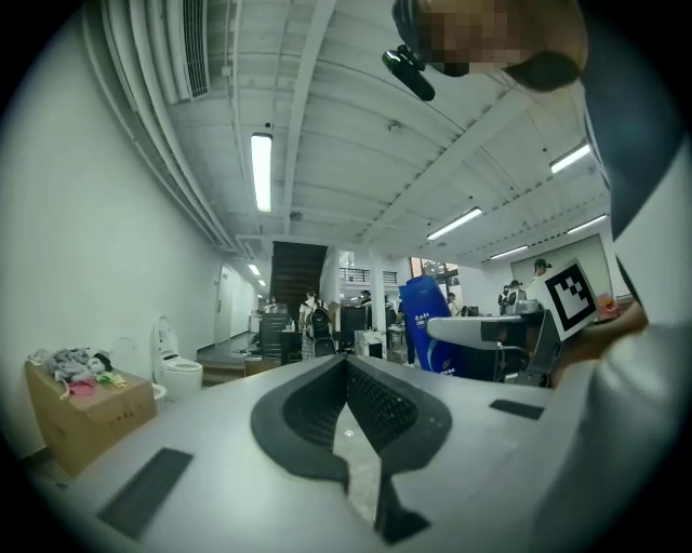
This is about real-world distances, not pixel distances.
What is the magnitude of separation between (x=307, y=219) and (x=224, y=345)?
3.893 m

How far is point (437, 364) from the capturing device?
0.156 meters

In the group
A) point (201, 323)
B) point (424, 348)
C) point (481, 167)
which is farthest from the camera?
point (201, 323)

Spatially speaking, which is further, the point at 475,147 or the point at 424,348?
the point at 475,147

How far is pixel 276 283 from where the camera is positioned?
173.65 inches

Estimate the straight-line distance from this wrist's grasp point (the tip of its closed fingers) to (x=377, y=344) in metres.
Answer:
3.163

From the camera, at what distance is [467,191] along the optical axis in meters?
2.223

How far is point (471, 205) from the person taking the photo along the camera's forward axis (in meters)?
2.557

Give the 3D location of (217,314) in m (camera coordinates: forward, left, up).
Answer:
(3.445, 3.203, -0.973)

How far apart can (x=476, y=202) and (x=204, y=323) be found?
5.988 metres

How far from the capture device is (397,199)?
255.6 cm

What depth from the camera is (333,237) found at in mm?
3684

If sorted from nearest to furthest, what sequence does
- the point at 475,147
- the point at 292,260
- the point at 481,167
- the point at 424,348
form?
1. the point at 424,348
2. the point at 475,147
3. the point at 481,167
4. the point at 292,260

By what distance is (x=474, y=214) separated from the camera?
226.0 cm

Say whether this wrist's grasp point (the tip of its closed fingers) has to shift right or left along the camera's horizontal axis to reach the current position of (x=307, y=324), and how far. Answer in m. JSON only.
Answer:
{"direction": "left", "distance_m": 0.558}

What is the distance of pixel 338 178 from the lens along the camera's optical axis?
7.066ft

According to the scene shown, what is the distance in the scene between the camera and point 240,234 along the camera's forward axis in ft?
9.863

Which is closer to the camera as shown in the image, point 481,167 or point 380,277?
point 481,167

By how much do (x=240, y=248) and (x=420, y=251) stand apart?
4870 mm

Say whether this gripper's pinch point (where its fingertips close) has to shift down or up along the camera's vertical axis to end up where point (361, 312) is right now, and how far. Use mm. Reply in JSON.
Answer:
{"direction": "down", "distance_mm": 811}

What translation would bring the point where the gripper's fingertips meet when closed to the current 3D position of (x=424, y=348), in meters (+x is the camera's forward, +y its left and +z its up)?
(0.058, -0.082, -0.029)

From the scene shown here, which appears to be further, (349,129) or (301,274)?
(301,274)

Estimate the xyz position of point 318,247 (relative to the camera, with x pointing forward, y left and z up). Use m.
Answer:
(4.238, 0.717, 0.748)

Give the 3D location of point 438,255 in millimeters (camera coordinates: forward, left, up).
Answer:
(4744, -2925, 656)

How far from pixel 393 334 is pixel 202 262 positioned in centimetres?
470.6

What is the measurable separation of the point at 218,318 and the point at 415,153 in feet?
17.091

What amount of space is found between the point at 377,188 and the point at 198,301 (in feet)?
12.702
